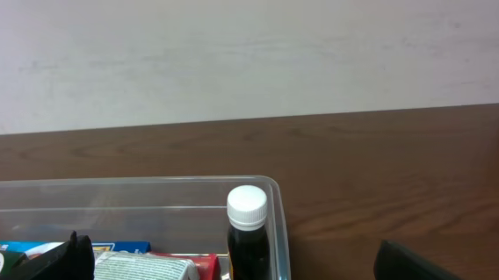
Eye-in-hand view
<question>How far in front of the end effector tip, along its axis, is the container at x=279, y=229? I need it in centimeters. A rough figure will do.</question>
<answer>8 centimeters in the pointing direction.</answer>
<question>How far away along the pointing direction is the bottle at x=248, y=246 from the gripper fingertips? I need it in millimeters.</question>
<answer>About 84 millimeters.</answer>
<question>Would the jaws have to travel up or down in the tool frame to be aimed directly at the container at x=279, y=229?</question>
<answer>Shift down.</answer>
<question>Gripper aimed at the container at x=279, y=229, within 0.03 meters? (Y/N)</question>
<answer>N</answer>
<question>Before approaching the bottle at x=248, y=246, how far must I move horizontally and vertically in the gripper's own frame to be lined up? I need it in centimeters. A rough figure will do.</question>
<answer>It's 1 centimeter to the right and 7 centimeters down in the gripper's frame.</answer>
